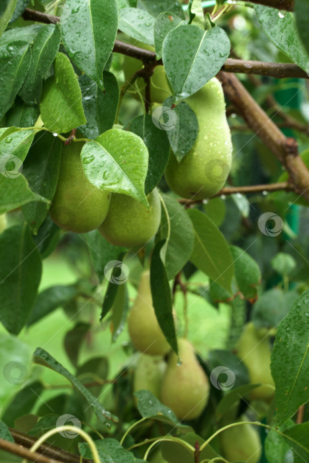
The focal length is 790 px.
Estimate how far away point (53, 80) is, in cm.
60.8
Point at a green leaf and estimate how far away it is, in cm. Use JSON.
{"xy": [162, 297], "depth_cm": 68.5}
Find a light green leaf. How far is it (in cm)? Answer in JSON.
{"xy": [62, 98], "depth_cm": 59.2}
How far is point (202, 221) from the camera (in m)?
0.803
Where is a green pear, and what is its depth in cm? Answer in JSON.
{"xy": [204, 149], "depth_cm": 65.3}
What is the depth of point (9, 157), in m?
0.567
